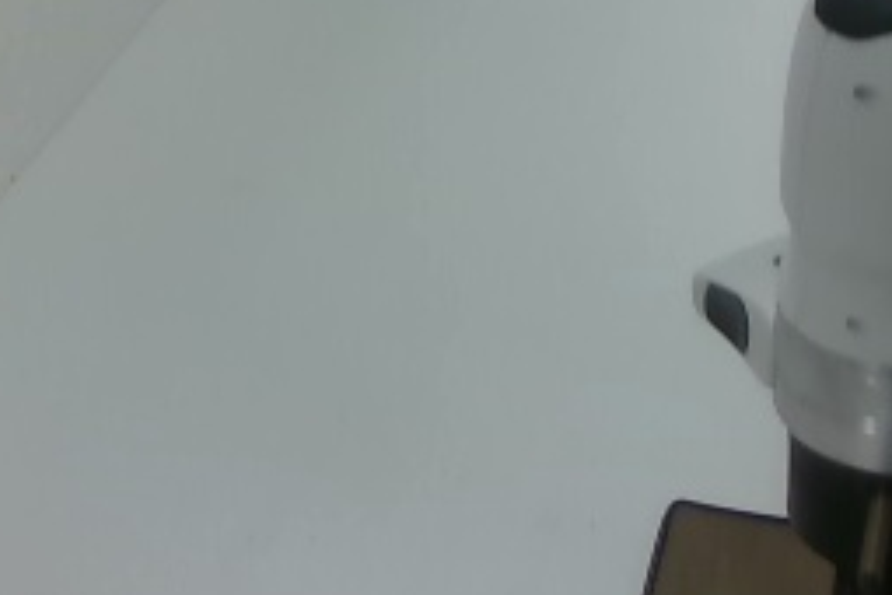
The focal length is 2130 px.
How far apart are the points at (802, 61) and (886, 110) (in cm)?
3.7
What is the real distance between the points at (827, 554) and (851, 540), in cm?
1.5
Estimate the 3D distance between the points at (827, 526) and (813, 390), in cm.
6.4
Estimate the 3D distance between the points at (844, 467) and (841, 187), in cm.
12.5
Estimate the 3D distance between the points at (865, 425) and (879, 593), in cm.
8.2
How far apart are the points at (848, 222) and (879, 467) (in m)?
0.098
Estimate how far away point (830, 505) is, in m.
0.758
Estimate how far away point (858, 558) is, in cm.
76.3
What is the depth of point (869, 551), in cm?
75.9
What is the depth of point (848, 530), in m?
0.758
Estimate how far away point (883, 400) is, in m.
0.711
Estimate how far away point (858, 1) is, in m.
0.659
